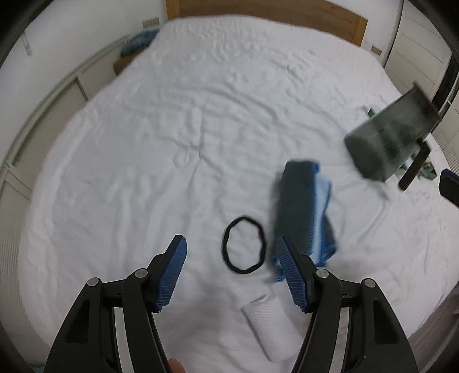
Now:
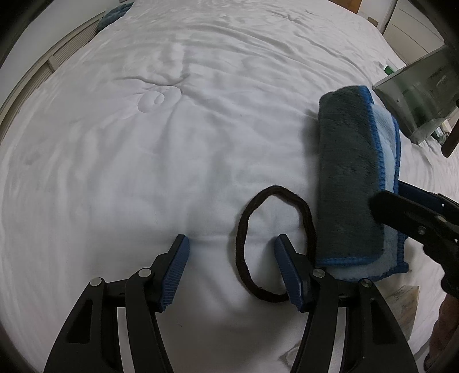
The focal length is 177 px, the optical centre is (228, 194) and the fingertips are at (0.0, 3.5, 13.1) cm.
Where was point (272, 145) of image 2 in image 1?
[247, 193]
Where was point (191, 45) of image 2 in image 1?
[205, 113]
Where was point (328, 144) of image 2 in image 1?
[283, 195]
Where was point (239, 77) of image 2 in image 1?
[234, 145]
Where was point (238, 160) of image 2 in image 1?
[227, 201]
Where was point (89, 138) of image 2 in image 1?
[144, 180]
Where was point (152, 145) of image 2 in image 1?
[183, 190]
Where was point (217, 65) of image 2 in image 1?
[222, 135]
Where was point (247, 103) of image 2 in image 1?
[236, 166]
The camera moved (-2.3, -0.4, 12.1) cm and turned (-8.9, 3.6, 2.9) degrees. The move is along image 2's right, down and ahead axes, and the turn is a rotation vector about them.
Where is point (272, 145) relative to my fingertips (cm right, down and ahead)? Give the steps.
In image 1: (247, 193)
Lens distortion: small
Without the rotation = (247, 193) rotated by (8.9, -3.6, -2.9) degrees = (235, 165)
Shift in x = 235 - 272 = -37 px
Pixels from centre = 235 - 228 = 7 px
Depth = (focal length × move right - pixels from centre × move ahead) / shift = (177 × (-2.3) - 7 × 12.1) / (-37) = (-407.1 - 84.7) / (-37) = -491.8 / (-37) = 13.3 cm
Right of the camera ≈ 3.4 cm
Down from the camera ≈ -3.8 cm
From the fingertips = (right, down, depth) - fingertips = (3.4, -3.8, 13.3) - (0.0, 3.5, 13.1) = (3.4, -7.3, 0.2) cm
Between the fingers? no
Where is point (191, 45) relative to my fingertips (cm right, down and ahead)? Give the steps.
In image 1: (205, 113)
Lens distortion: too large to triangulate
Depth ≈ 17.5 cm
Right of the camera ≈ -5.1 cm
Down from the camera ≈ -20.3 cm
From the fingertips = (right, down, depth) - fingertips = (-5.1, -20.3, 17.5) - (0.0, 3.5, 13.1) = (-5.1, -23.8, 4.4) cm
Between the fingers? no
